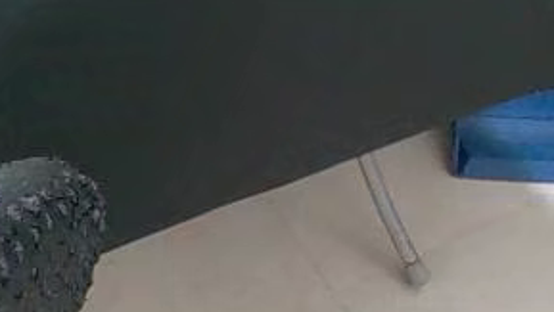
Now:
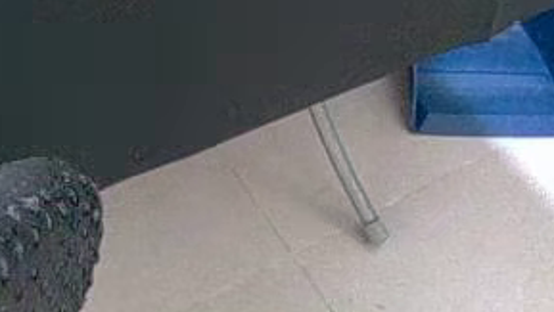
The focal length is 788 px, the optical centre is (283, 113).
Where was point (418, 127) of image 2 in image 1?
[461, 171]
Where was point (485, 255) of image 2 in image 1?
[527, 301]
